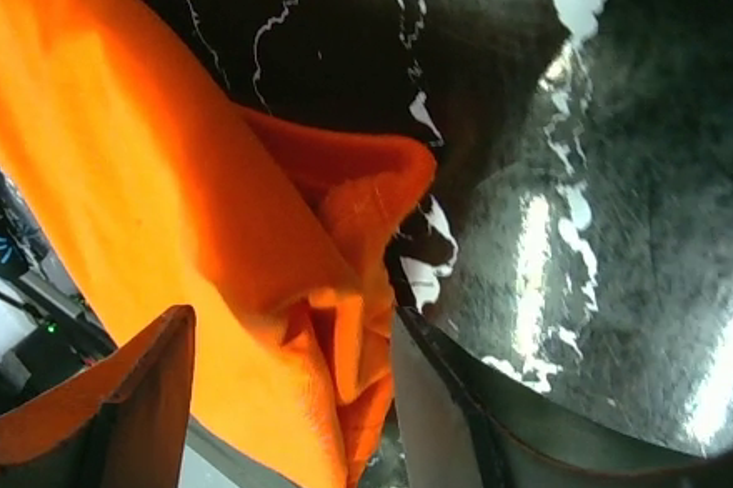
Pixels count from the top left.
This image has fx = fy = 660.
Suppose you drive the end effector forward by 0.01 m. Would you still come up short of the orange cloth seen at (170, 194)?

Yes.

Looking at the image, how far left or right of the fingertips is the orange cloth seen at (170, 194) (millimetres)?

left: 27

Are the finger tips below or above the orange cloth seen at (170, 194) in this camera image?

Below.

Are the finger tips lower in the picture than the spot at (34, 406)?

No.

